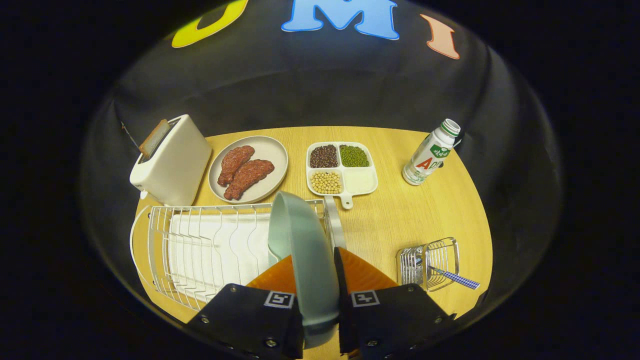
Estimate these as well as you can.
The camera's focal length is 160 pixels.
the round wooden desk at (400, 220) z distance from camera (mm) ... 313
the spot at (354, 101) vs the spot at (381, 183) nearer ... spot at (381, 183)
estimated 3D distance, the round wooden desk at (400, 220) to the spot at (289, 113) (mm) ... 491
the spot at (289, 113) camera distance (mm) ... 491
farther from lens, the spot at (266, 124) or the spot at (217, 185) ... spot at (266, 124)
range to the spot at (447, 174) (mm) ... 380
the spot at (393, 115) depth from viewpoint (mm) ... 536
